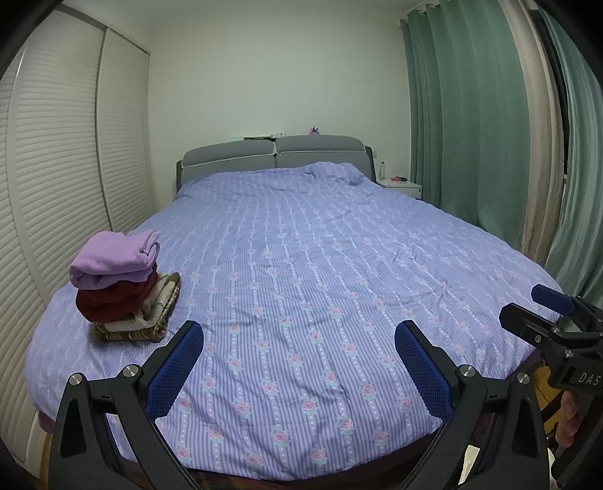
> Give me the range from the camera to the lilac garment seen at x=113, y=260.
~29 cm
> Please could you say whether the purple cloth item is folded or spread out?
Folded
> Let me know whether pixel x=207, y=268 is farther from the camera than 140 cm.
no
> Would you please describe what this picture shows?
A wide-angle view of a bedroom shows a large bed with a stack of cloth items on its left side, white sliding doors, green curtains, and black gripper parts in the foreground.
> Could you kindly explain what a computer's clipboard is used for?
It temporarily holds copied or cut content so that it can be pasted elsewhere.
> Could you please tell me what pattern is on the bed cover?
Stripes with small pink flowers
> What's the depth to pixel x=418, y=160?
~203 cm
